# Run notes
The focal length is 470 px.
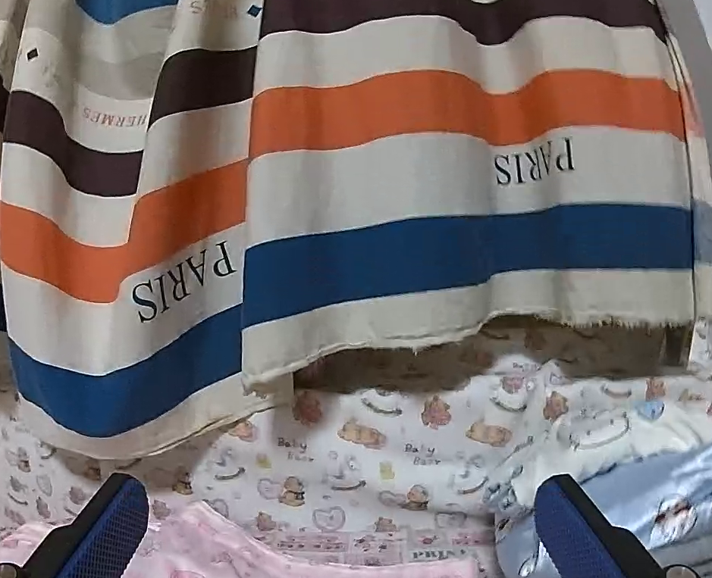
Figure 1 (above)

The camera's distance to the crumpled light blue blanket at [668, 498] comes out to 0.23m.
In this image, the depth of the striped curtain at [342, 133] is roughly 0.40m.
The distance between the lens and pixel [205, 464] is 0.46m.
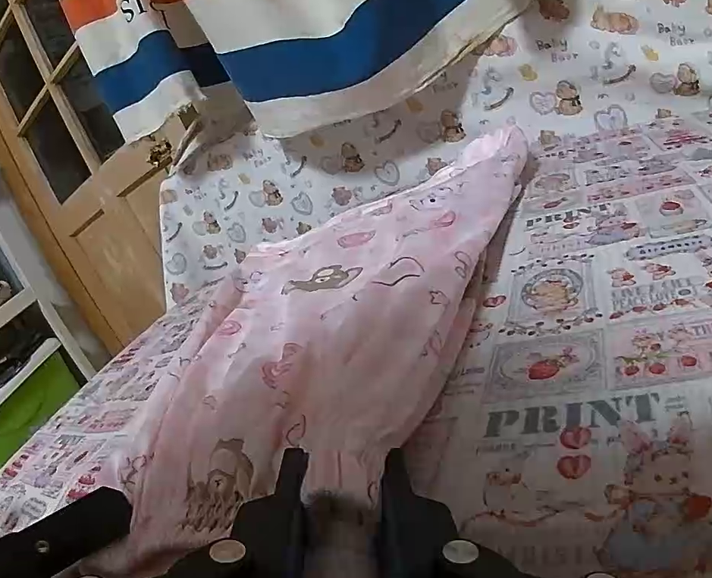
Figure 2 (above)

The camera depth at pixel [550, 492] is 0.10m.
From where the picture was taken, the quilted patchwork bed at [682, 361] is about 0.12m away.
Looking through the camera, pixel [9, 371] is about 0.94m away.
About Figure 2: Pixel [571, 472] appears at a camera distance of 0.10m.
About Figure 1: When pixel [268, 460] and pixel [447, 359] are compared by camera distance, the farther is pixel [447, 359].
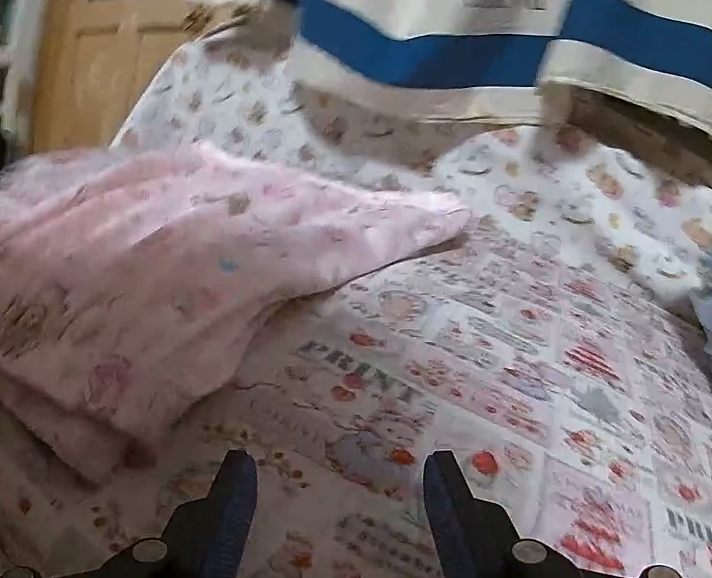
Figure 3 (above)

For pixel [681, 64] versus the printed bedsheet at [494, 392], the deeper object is pixel [681, 64].
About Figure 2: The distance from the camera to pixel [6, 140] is 1.05m.
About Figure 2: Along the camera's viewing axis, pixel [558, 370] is 0.14m out.
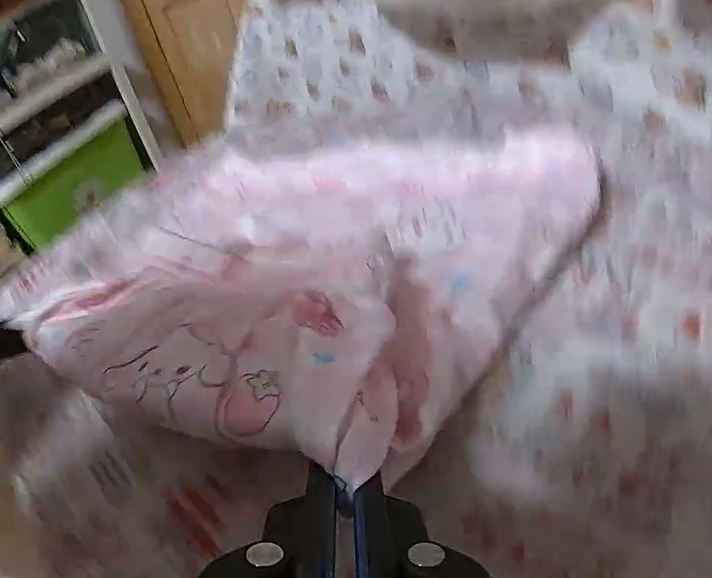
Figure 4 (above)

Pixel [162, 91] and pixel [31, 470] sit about 1.31m from each other.
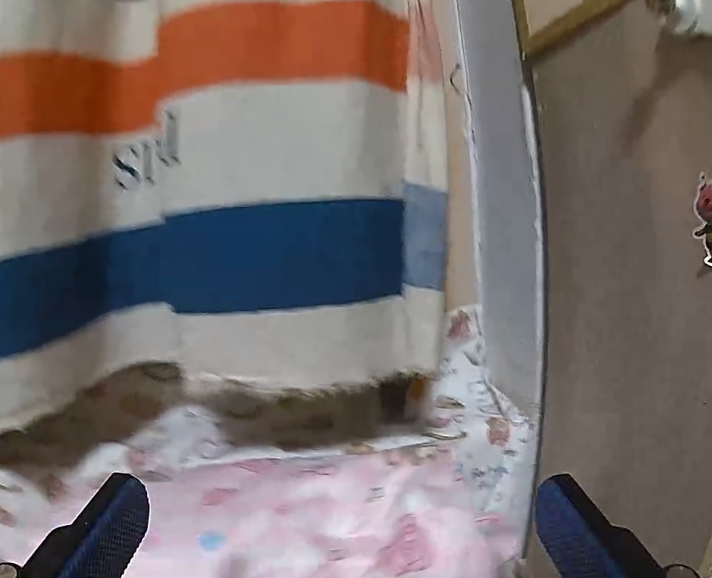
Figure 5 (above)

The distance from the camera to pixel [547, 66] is 0.32m.
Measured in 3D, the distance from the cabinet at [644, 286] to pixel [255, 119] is 0.25m.
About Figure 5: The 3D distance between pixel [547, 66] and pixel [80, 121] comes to 0.36m.
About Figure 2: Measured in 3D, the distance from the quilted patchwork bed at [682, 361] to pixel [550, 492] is 0.06m.
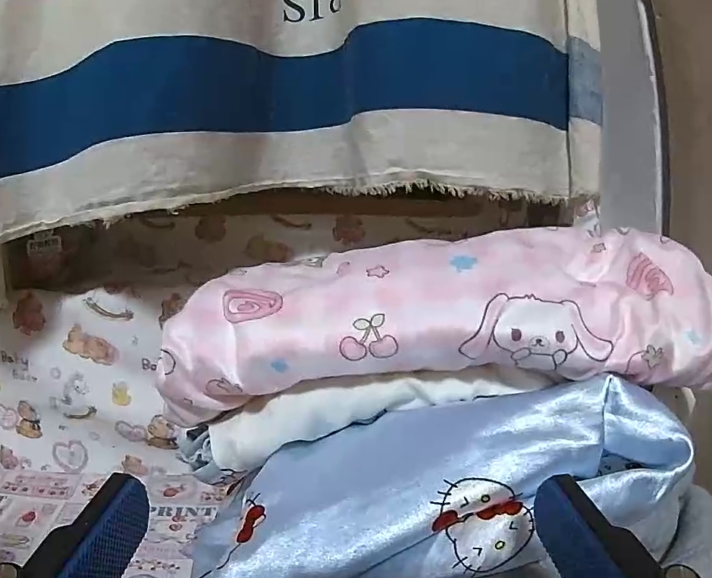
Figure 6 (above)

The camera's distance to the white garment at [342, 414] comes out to 0.18m.
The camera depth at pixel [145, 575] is 0.21m.
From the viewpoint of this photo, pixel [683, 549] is 0.16m away.
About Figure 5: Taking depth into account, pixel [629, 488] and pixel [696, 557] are 0.08m apart.
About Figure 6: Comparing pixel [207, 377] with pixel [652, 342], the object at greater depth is pixel [207, 377].
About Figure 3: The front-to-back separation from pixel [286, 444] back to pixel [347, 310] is 0.09m.
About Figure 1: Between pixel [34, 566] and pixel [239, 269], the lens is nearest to pixel [34, 566].
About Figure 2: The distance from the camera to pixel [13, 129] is 1.02m.
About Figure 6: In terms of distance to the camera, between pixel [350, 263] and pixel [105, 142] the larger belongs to pixel [105, 142].
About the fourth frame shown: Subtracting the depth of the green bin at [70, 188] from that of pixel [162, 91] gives 0.17m.
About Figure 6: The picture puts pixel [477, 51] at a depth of 0.27m.
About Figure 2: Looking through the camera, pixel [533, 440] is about 0.12m away.
